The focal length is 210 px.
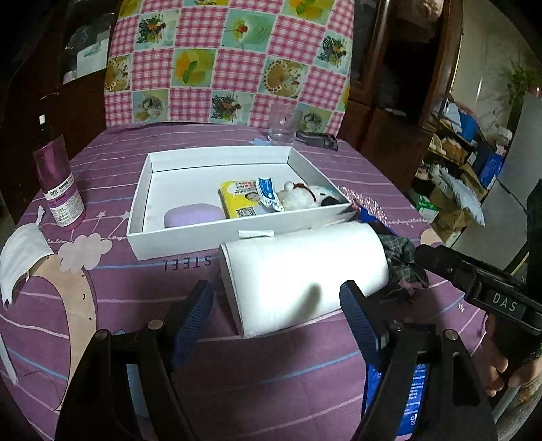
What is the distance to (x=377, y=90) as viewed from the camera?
531 millimetres

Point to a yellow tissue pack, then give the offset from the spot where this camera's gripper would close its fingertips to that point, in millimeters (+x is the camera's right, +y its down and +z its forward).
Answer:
(238, 200), offset (-45, -68, 122)

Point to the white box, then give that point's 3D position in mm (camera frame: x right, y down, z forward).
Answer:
(189,244), at (-89, 18, 201)

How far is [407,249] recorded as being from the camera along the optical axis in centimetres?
17.9

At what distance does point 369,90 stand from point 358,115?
104mm

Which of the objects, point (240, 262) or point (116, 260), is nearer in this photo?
point (240, 262)

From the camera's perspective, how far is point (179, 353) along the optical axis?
2.54 inches

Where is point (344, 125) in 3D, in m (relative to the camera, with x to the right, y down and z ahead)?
(0.233, -0.350, 0.622)

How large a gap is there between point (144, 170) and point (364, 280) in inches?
12.06

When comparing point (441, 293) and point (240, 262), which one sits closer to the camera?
point (240, 262)

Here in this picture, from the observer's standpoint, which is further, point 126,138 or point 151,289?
point 126,138

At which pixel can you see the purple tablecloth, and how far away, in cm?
(136, 306), 15.1 cm

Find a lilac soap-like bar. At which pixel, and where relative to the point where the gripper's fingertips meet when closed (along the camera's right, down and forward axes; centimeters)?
[192, 215], offset (-8.2, -4.7, 6.5)

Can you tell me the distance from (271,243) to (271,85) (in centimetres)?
51.5

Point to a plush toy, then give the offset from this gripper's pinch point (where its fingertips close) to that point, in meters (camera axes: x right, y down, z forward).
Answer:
(304,195), offset (0.036, -0.075, 0.128)

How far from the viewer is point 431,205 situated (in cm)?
95.5

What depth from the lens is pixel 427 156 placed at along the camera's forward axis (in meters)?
1.008

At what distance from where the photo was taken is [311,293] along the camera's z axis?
14.4 centimetres

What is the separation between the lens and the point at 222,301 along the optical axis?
17.7 cm

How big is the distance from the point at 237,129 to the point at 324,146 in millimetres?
245

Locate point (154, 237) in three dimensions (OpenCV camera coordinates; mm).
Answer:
(-116, 9, 175)

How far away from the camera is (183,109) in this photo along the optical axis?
0.490 meters
